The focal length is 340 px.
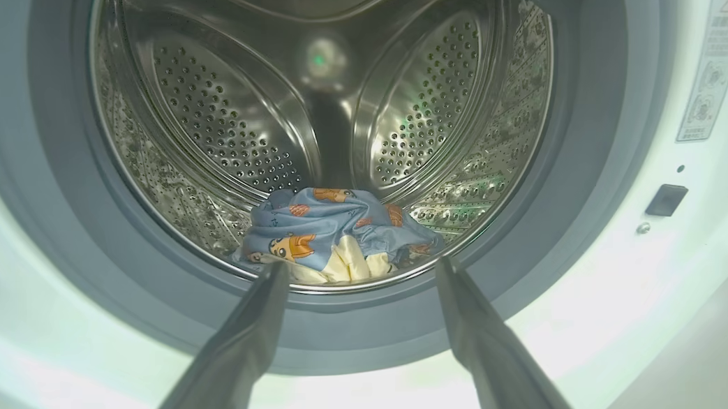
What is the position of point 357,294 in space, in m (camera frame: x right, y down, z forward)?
(-0.006, 0.080, 0.302)

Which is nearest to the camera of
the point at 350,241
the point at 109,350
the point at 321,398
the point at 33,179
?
the point at 33,179

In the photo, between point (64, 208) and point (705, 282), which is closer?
point (64, 208)

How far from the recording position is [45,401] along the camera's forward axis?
19.8cm

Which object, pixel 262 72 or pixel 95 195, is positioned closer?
pixel 95 195

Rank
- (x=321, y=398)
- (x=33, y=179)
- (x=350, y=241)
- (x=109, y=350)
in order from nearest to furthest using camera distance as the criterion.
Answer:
(x=33, y=179), (x=109, y=350), (x=321, y=398), (x=350, y=241)

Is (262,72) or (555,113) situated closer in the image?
(555,113)

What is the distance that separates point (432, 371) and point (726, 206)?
0.23m

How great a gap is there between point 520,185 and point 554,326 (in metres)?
0.12

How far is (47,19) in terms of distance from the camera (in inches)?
4.85

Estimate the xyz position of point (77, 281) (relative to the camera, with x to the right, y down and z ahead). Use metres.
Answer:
(-0.147, 0.040, 0.172)

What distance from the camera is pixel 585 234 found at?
209 millimetres

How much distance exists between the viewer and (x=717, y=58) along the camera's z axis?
6.20 inches

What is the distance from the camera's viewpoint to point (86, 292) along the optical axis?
0.18 metres

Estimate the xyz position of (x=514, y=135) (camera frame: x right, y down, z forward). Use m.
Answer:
(0.192, -0.088, 0.428)

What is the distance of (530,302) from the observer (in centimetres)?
24.5

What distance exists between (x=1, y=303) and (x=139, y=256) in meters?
0.07

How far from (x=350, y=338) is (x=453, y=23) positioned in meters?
0.39

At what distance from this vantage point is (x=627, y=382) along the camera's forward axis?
30.0 cm

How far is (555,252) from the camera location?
0.21m

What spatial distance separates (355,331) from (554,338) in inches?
6.30

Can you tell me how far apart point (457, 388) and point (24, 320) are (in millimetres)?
301

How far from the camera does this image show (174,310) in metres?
0.20
